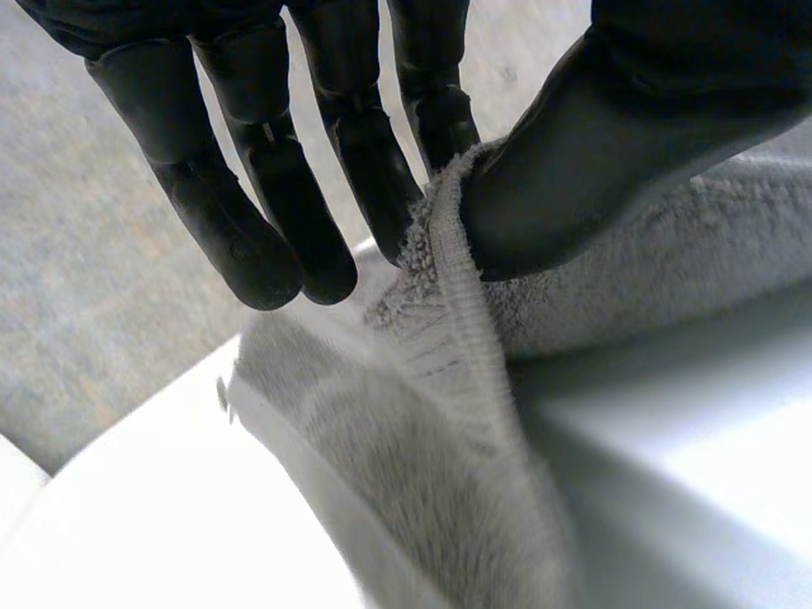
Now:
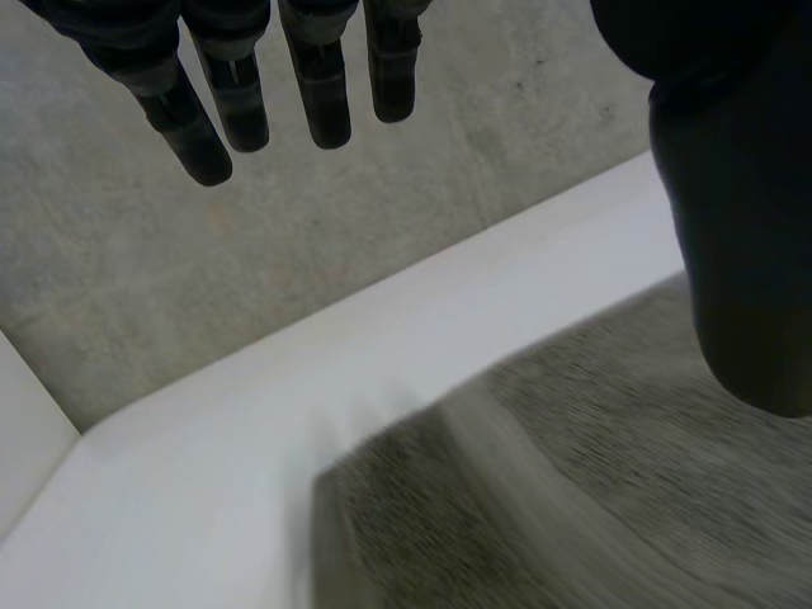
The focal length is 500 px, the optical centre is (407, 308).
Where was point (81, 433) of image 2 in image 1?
[54, 475]
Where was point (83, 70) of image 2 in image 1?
out of view
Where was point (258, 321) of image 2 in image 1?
[209, 332]
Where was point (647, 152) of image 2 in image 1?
hidden
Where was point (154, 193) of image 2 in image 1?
[78, 226]
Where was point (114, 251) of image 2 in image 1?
[50, 290]
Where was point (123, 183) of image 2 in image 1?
[45, 221]
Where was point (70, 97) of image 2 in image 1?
out of view
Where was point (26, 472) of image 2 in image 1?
out of view
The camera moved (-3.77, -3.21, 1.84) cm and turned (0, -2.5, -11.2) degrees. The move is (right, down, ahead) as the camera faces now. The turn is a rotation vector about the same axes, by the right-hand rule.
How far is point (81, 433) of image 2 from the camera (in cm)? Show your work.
In image 1: (54, 475)
Lens distortion: small
Corrected for the turn = (54, 475) rotated by (0, 2.5, 11.2) degrees = (61, 402)
Disparity in y = 402 - 433 = -31 px
Pixels from centre = 402 - 308 = 94 px
Depth = (focal length * move down - pixels from centre * move ahead) / disparity = (500 * (-3.21) - 94 * 1.84) / (-31) = (-1605 - 172.96) / (-31) = -1777.96 / (-31) = 57.4 cm
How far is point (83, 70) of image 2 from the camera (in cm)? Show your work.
In image 1: out of view, so can't triangulate
Depth: about 50.4 cm
